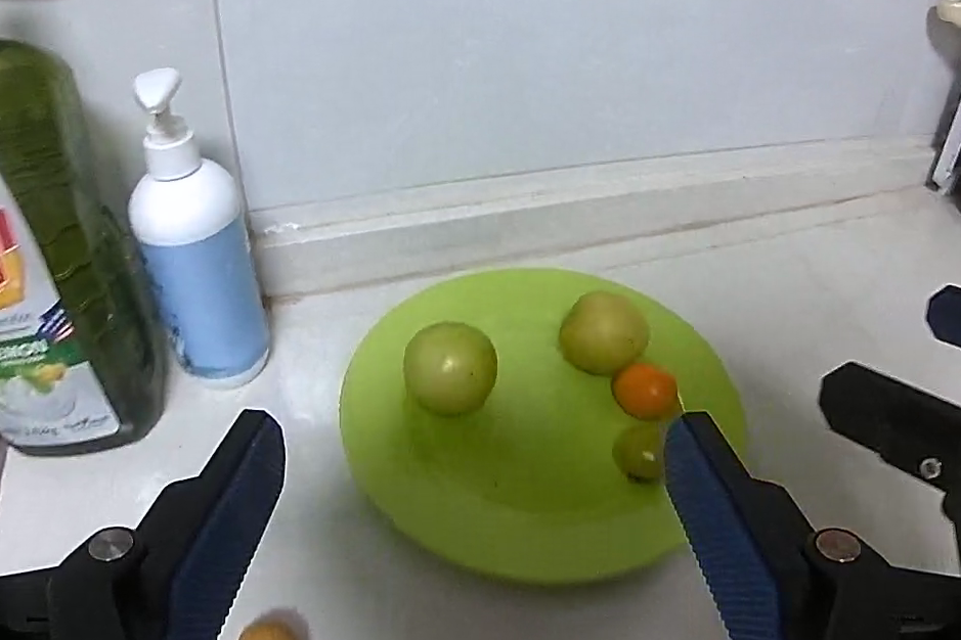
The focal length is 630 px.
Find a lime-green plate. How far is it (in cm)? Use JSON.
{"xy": [518, 491], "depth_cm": 30.2}
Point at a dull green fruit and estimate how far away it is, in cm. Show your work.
Position in the image: (449, 362)
Edges: (403, 369), (496, 369)
Span in the image = 496 − 403 = 93 px
Physical span ≈ 4.9 cm
Distance from the camera = focal length × physical span ÷ span in the image = 630 × 4.9 ÷ 93 = 33.2 cm
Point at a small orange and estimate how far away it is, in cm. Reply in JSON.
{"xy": [643, 390], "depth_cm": 32.8}
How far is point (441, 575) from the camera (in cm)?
26.8
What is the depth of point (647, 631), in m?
0.243
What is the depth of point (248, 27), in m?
0.324
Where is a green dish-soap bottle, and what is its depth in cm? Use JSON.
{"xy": [23, 274], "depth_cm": 22.6}
